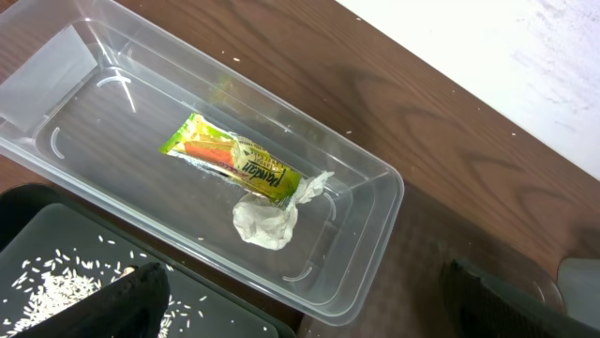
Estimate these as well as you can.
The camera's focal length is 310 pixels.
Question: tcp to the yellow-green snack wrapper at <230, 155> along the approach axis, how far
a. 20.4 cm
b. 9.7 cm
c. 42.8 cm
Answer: a.

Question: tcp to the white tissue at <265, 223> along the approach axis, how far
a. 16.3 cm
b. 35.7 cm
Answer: a.

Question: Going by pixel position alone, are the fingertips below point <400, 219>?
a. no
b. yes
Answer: b.

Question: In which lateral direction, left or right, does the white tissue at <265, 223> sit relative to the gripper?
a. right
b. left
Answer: b.

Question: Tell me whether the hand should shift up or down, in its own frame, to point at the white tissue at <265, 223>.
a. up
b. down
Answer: b.

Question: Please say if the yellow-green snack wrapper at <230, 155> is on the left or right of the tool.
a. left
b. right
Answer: a.

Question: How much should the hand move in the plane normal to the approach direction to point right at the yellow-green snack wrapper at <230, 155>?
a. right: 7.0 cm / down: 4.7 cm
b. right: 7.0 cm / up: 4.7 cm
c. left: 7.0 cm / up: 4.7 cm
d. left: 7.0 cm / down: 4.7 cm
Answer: d.

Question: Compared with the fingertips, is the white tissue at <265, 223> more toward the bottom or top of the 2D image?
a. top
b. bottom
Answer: a.

